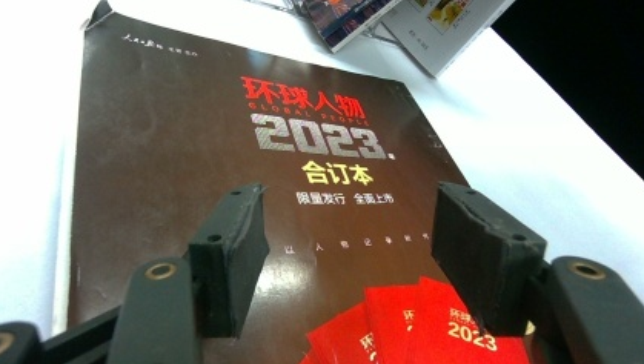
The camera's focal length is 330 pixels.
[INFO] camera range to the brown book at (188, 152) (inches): 5.2
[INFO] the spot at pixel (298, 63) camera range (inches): 8.4
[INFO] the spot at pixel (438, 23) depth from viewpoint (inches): 11.7
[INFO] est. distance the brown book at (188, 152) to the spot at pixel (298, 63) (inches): 4.4
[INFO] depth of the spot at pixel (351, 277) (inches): 5.2
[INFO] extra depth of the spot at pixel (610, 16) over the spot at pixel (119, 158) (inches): 20.2
